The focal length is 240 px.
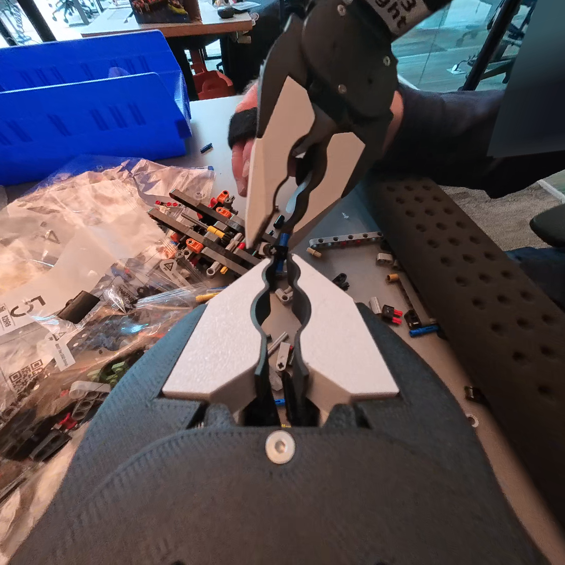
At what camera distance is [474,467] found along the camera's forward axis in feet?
0.162

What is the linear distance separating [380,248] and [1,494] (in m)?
0.325

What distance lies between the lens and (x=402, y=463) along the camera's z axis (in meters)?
0.047

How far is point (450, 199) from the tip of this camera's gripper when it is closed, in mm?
231

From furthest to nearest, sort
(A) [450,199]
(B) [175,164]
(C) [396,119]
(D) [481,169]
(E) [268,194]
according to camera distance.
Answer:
(B) [175,164]
(D) [481,169]
(A) [450,199]
(C) [396,119]
(E) [268,194]

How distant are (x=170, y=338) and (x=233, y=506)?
0.171ft

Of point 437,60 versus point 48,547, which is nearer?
point 48,547

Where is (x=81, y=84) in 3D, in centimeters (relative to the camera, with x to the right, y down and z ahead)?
(-22.5, -22.2, 26.5)

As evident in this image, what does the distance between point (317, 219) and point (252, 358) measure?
11.5 cm

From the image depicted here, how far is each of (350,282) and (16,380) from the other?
0.253 metres

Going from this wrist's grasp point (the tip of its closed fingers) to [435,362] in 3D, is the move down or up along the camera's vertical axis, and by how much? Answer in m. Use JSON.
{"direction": "down", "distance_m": 0.079}

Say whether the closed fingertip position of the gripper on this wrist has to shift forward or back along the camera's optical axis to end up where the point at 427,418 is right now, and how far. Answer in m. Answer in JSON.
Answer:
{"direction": "back", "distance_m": 0.094}

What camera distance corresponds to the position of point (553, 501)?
132 millimetres

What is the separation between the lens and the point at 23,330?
0.168 m

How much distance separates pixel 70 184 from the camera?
282 mm

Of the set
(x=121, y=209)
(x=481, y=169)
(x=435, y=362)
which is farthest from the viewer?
(x=481, y=169)

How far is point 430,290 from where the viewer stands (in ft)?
0.665

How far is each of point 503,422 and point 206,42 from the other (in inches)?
67.06

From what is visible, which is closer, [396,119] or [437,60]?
[396,119]

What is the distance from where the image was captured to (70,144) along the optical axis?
1.029 ft

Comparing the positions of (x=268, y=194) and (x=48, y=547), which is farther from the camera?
(x=268, y=194)

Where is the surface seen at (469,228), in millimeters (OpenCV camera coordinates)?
(188, -54, 238)

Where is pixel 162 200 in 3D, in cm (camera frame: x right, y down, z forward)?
(-15.0, -10.2, 29.6)

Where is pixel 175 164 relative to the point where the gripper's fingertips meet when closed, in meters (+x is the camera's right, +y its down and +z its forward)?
(-0.160, -0.160, 0.203)

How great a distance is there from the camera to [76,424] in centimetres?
15.1

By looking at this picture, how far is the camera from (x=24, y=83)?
388 millimetres

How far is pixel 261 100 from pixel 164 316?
16.1 cm
